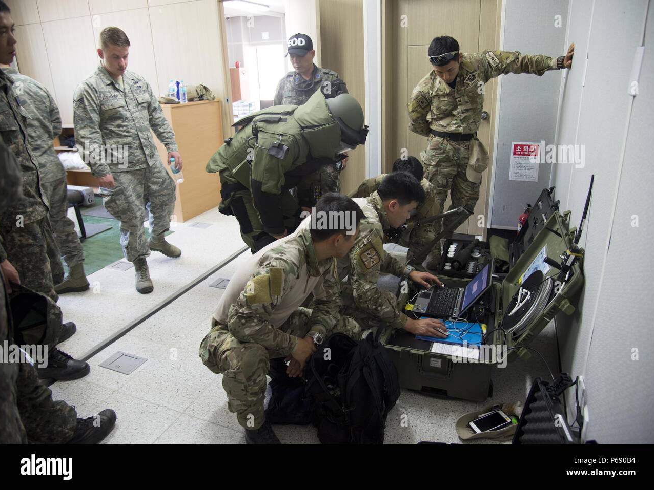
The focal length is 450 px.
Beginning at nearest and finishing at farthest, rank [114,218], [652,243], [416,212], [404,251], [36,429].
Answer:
[652,243] → [36,429] → [416,212] → [404,251] → [114,218]

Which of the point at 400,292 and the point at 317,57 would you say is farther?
the point at 317,57

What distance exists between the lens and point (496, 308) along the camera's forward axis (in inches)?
88.4

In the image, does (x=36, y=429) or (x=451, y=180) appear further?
(x=451, y=180)

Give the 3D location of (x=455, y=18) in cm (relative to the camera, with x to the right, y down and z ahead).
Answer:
(101, -178, 354)

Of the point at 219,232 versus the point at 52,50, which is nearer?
the point at 219,232

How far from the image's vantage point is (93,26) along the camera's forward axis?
5.03 metres

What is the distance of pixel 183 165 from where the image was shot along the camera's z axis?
4382 millimetres

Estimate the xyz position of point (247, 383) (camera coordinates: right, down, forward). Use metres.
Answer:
(-0.28, 0.50, 1.62)

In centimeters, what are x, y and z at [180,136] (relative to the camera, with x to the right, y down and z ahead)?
(-139, -103, 428)

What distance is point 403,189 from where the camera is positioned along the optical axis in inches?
85.6

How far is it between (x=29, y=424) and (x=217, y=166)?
5.46 feet

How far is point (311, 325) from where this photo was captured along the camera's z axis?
1.86 meters

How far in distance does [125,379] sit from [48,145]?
61.8 inches

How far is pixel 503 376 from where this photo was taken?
6.95 feet

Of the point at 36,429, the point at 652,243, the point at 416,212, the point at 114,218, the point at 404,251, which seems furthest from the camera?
the point at 114,218

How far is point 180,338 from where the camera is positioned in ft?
8.32

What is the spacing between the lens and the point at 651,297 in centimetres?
104

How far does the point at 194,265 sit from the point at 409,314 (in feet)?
6.23

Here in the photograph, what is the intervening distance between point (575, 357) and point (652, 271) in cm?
79

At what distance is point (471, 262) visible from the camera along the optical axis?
2.74 m

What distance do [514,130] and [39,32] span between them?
548 centimetres

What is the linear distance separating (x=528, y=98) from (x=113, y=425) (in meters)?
3.21
